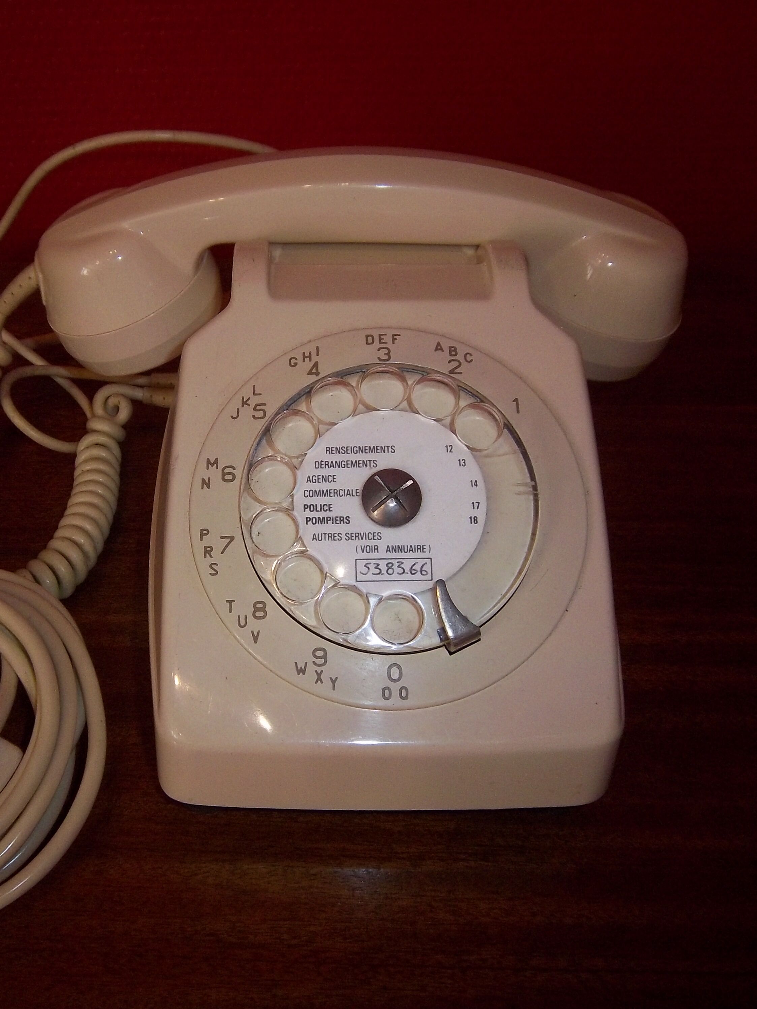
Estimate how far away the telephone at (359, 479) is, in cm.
35.1
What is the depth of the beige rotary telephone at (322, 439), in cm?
35.1
